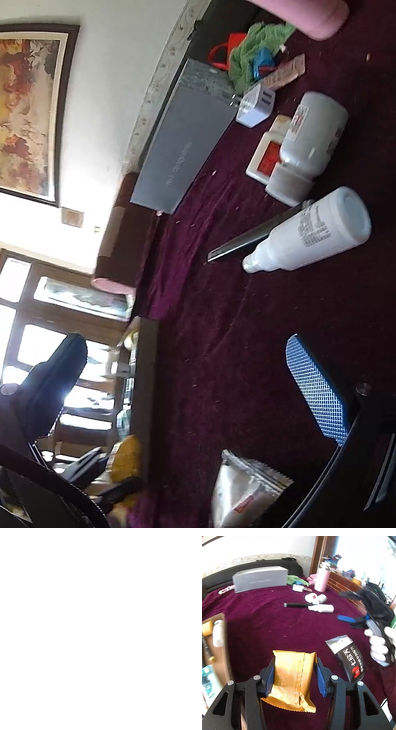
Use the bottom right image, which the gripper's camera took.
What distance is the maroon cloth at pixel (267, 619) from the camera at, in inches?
Depth: 10.1 in.
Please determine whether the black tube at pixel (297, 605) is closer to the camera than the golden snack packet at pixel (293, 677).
nope
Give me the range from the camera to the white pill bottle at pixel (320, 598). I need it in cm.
35.1 cm, roughly.
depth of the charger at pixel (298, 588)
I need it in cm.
It's 41.8 cm away.
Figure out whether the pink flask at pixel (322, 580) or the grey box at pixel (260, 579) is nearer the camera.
Should be the grey box.
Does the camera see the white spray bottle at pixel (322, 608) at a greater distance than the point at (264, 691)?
yep
